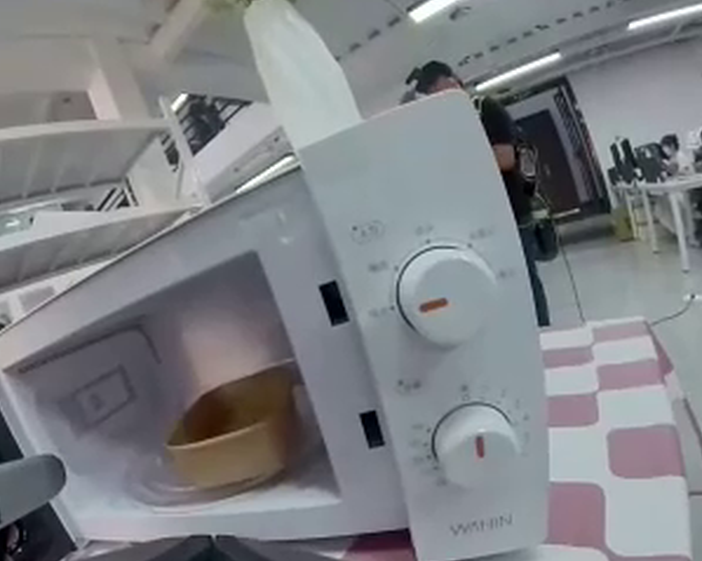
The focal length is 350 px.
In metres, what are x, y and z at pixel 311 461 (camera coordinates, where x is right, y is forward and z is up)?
(-0.026, 0.270, -0.148)

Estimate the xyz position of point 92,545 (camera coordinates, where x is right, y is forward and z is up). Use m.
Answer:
(-0.250, 0.228, -0.270)

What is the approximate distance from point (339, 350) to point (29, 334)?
0.817ft

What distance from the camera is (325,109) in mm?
323

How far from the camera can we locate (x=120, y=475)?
296mm

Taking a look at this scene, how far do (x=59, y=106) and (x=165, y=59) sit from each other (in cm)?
96.4

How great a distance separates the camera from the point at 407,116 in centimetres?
15.6

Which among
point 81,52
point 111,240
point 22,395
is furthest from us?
point 81,52

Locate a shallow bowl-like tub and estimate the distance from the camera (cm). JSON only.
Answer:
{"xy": [233, 435], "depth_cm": 23.7}

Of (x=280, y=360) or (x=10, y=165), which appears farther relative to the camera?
(x=10, y=165)

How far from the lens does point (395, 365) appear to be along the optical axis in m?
0.169

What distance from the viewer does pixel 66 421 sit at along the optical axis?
10.91 inches

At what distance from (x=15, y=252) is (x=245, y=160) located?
4.119 metres

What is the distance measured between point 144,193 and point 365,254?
6.773 feet

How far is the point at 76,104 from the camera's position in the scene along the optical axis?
7.484 feet

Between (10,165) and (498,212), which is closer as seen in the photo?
(498,212)

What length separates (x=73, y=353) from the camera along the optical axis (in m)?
0.318

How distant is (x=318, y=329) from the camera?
0.201 m
